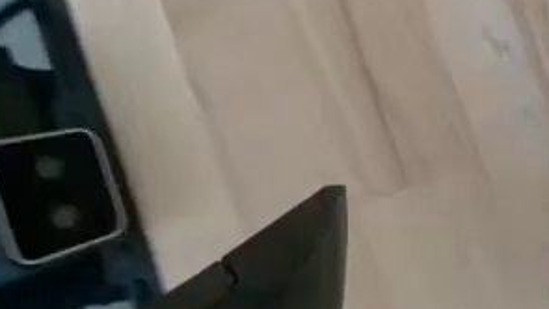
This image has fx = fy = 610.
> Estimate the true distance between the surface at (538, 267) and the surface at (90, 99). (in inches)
roughly 6.9 in
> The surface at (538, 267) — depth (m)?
Close to 0.170 m.
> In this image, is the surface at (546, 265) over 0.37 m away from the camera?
Nope
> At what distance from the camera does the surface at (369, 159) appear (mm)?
The camera is 193 mm from the surface at (369, 159).
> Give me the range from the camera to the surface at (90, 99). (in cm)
Depth: 24.8 cm.
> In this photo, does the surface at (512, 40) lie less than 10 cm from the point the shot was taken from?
Nope
